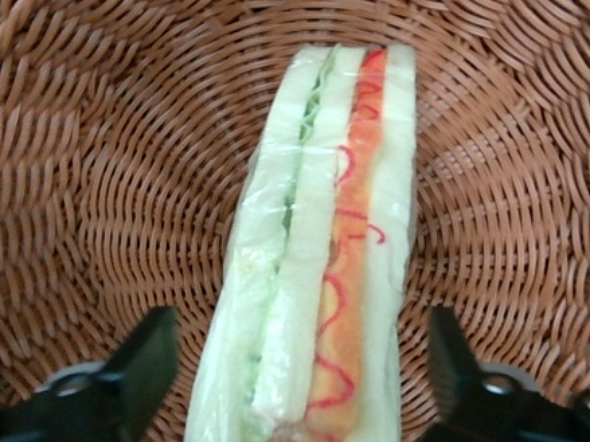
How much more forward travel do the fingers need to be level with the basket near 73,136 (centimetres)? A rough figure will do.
7 centimetres
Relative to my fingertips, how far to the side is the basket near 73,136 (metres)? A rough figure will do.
0.11 metres left
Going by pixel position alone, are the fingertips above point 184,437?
yes
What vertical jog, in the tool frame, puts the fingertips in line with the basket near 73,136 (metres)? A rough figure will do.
0.05 metres up
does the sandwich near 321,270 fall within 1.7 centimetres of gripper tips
no
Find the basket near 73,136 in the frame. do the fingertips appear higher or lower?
lower
